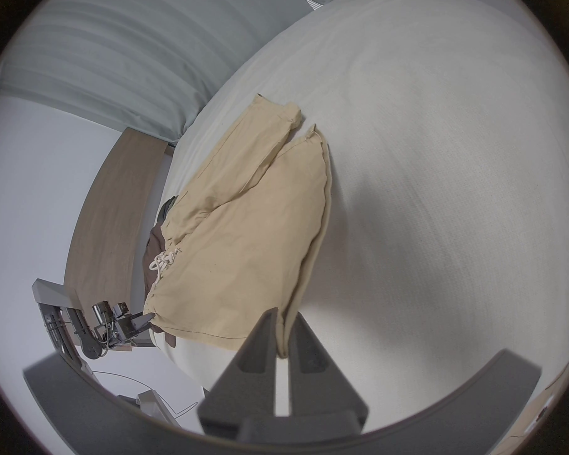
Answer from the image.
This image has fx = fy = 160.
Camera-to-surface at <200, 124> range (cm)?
74.8

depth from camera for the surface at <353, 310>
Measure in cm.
12.8

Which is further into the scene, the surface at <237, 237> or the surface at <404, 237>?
surface at <237, 237>

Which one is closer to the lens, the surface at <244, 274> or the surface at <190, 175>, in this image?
surface at <244, 274>

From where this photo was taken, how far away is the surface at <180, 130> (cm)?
104.1

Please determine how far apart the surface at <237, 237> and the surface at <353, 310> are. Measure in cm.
16.4

